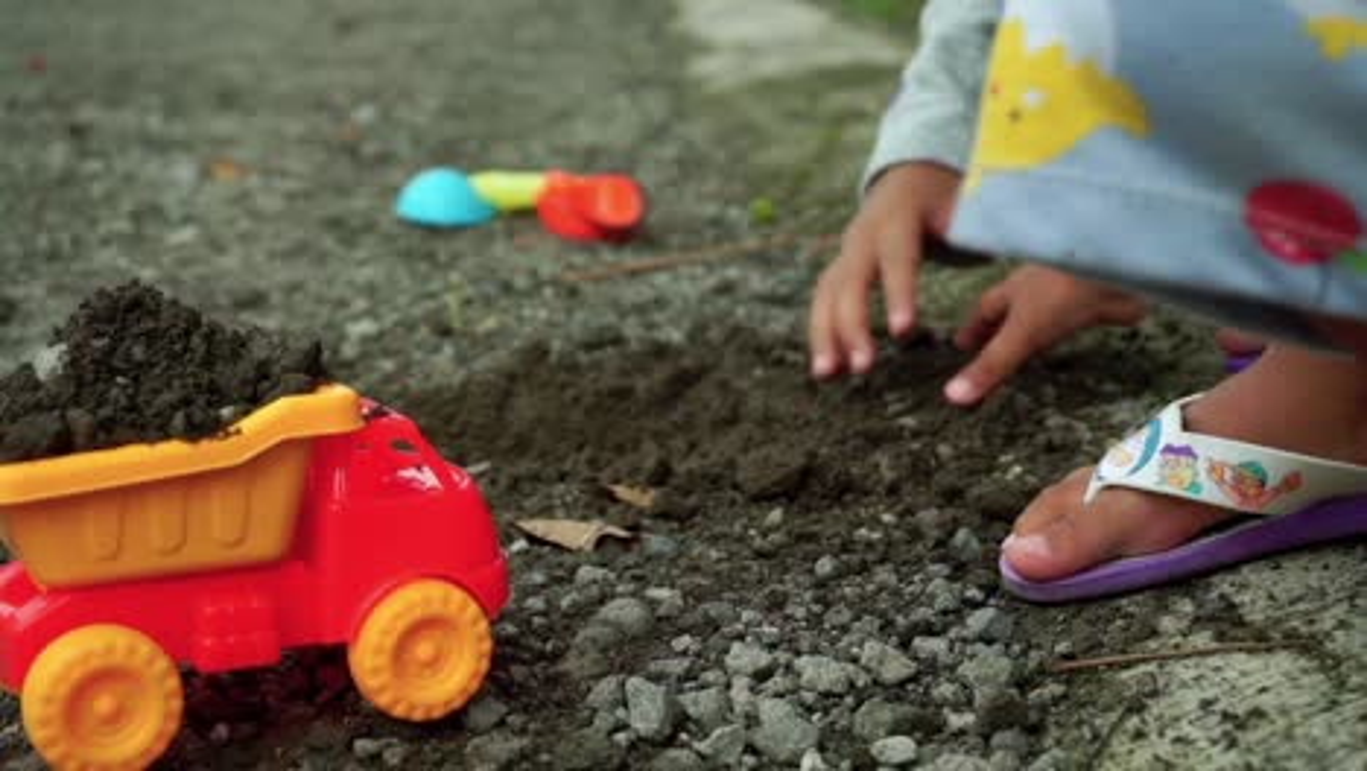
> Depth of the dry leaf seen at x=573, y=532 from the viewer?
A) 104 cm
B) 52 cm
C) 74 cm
A) 104 cm
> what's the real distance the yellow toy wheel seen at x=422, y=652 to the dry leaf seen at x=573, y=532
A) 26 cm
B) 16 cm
B) 16 cm
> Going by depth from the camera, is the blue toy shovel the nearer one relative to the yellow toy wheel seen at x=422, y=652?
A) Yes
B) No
B) No
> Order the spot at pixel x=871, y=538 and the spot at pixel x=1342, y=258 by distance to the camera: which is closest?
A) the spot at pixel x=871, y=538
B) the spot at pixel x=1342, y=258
B) the spot at pixel x=1342, y=258
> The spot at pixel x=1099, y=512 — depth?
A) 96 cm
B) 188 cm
A) 96 cm
